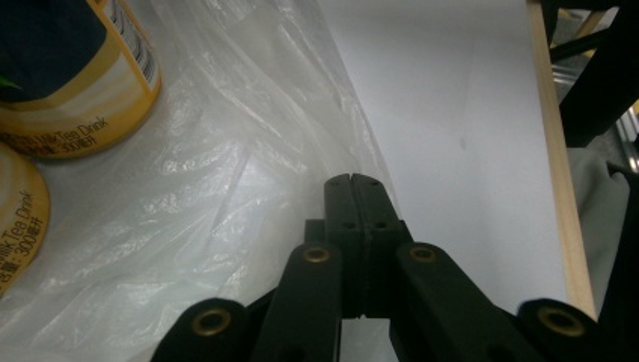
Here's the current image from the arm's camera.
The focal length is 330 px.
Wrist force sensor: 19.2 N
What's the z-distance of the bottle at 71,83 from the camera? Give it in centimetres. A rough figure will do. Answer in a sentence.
Its depth is about 9 centimetres.
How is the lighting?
Rather dim and uneven
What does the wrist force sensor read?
The wrist force sensor reads 19.2 N.
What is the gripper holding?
The gripper isn't holding anything.
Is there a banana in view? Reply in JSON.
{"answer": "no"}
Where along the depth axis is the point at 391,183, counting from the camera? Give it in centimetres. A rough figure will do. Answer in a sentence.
It's about 13 centimetres away.
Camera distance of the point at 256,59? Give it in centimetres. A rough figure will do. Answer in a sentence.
It's about 14 centimetres away.
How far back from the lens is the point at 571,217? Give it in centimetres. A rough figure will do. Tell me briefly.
Close to 13 centimetres.
